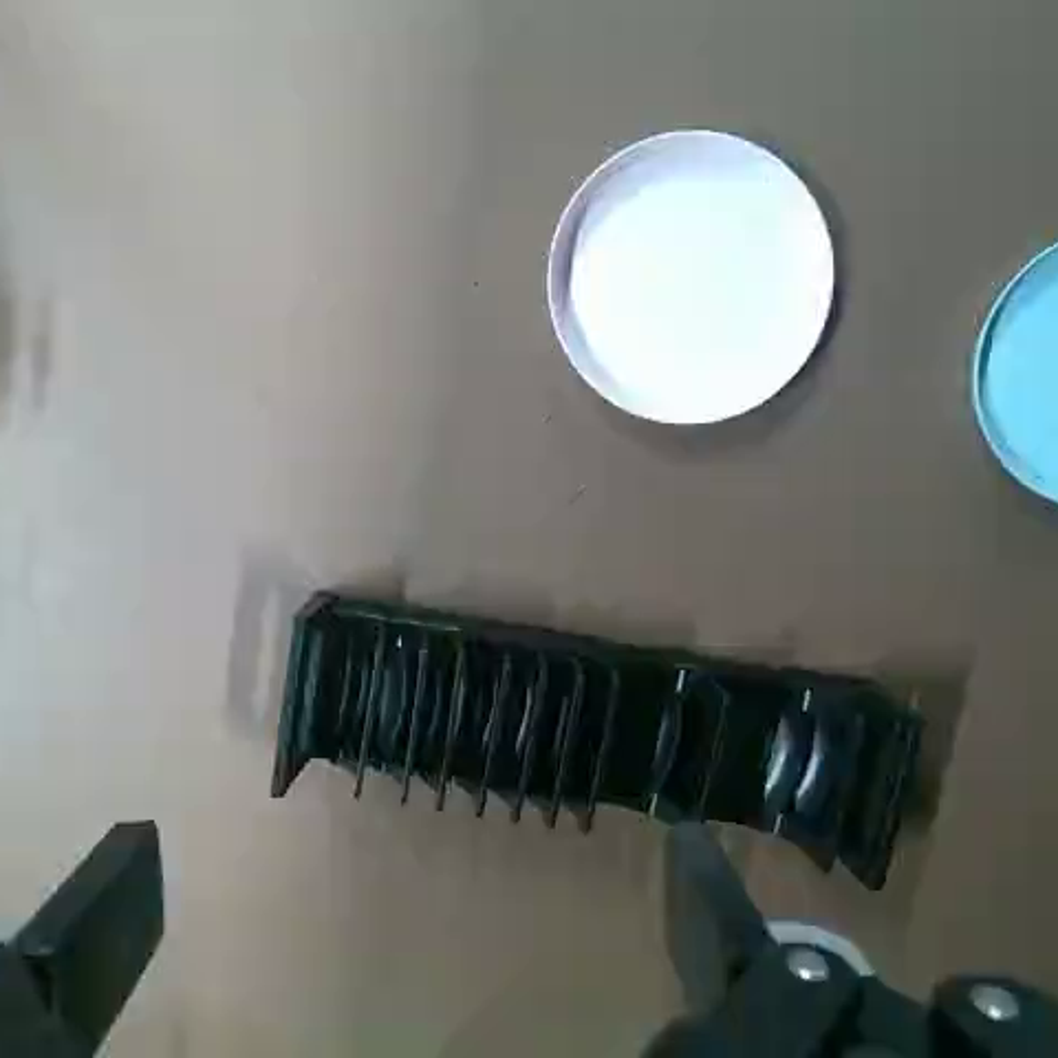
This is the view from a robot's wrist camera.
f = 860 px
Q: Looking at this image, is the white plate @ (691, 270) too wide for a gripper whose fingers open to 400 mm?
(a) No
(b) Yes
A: (a)
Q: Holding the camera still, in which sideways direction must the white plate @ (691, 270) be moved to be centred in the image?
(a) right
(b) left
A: (b)
